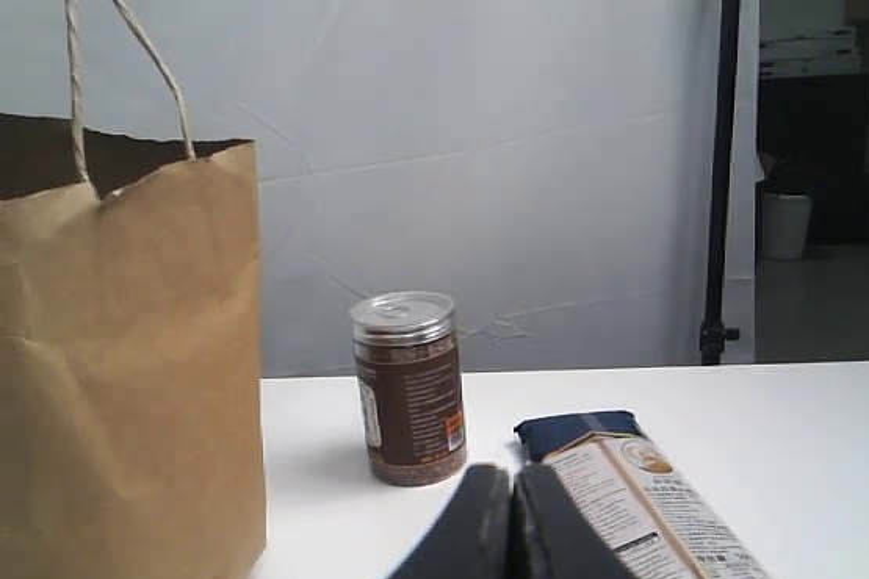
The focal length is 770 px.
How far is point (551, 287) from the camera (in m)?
0.95
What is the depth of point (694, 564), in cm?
40.9
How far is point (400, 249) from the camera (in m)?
0.94
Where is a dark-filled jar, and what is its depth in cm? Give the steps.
Position in the image: (404, 332)
Opposite edges: (400, 293), (419, 483)
Size in the image = √((419 − 400)² + (483 − 293)²) = 191 px
Real size ≈ 13.6 cm
Depth = focal length × real size ÷ size in the image = 770 × 13.6 ÷ 191 = 54.8 cm
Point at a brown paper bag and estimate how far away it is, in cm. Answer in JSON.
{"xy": [133, 478], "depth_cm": 32.9}
